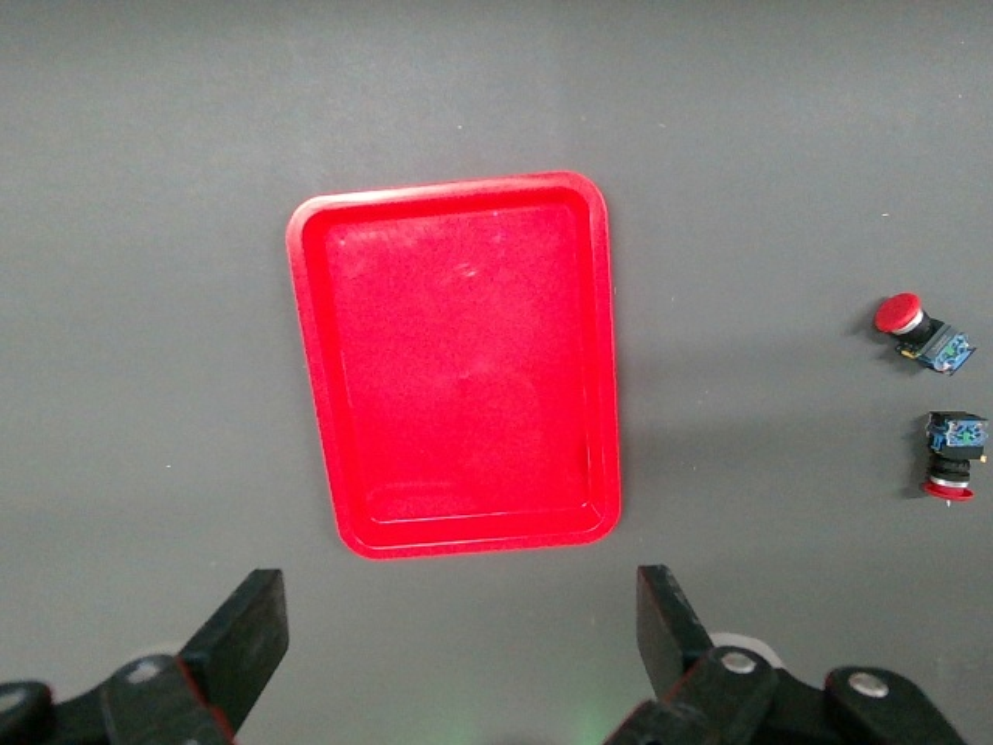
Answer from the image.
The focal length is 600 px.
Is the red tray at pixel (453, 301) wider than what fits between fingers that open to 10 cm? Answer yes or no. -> yes
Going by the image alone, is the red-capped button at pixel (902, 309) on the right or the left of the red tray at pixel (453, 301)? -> right
